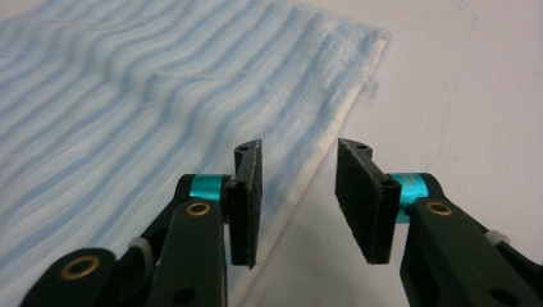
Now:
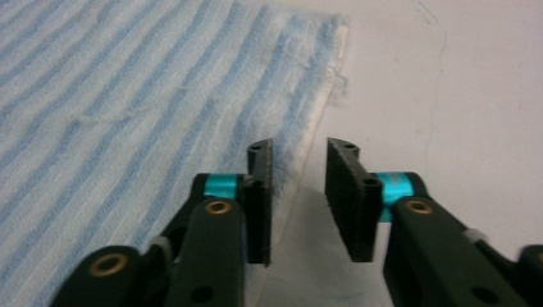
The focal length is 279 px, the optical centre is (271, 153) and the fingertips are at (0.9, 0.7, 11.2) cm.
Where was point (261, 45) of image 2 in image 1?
[310, 43]
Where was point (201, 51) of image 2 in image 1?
[261, 45]
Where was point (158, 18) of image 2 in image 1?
[230, 15]
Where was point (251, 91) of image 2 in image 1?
[295, 83]
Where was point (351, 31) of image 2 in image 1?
[389, 44]
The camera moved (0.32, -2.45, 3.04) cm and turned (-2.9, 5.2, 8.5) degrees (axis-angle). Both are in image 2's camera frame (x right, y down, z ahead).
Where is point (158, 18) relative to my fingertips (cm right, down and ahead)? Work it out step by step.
In image 1: (230, 15)
Lens distortion: small
Without the rotation = (230, 15) rotated by (2.9, -5.2, -8.5) degrees = (180, 4)
Disparity in x = 180 − 158 = 22 px
Pixels from centre = 180 − 271 = -91 px
Depth = (focal length × move right − pixels from centre × move ahead) / disparity = (279 × 0.32 − (-91) × 3.04) / 22 = (89.28 − (-276.64)) / 22 = 365.92 / 22 = 16.6 cm
Right of the camera = (x − centre x) × depth / focal length = (158 − 271) × 16.6 / 279 = -6.7 cm
Down from the camera = (y − centre y) × depth / focal length = (18 − 153) × 16.6 / 279 = -8.0 cm
Offset = (right, down, depth) − fingertips = (-6.7, -8.0, 16.6) − (0.9, 0.7, 11.2) = (-7.6, -8.7, 5.4) cm
Is that point where the fingertips would close? no
